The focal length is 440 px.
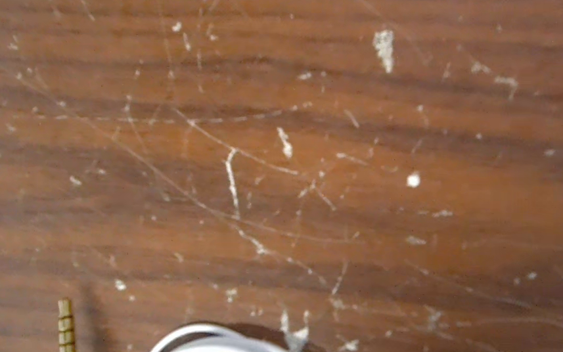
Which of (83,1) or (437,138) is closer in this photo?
(437,138)

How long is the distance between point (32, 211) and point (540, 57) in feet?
0.451

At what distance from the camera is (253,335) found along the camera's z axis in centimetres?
10.5

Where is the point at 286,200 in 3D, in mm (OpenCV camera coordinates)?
(2, 6, 110)

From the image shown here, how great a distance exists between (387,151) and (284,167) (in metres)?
0.025

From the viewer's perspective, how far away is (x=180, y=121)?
0.122 m

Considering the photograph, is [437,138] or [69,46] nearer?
[437,138]

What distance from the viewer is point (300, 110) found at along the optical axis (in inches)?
4.45

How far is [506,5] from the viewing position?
0.102m

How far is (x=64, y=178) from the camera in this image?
0.131 meters

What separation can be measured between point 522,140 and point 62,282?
0.401ft

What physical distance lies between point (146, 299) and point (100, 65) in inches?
2.47

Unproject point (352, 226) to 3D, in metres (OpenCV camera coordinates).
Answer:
(0.018, 0.012, 0.103)

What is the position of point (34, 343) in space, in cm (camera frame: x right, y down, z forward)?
(-6.7, 4.4, 12.3)

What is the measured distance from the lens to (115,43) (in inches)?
5.21

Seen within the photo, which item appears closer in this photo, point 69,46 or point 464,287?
point 464,287

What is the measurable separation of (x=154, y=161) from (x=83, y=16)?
0.047m

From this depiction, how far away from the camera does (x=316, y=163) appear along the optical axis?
0.358ft

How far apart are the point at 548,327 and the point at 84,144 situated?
125mm

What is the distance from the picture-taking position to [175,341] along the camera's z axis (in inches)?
4.35

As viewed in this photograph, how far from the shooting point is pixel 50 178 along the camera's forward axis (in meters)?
0.132
